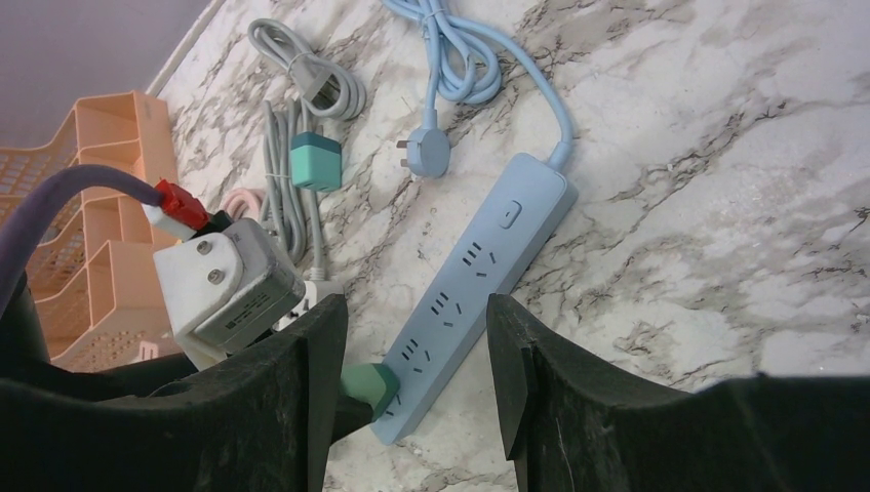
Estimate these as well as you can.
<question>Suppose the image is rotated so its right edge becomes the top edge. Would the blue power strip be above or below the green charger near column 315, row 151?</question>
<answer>Above.</answer>
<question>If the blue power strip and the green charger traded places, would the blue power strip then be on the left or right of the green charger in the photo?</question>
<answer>Left.</answer>
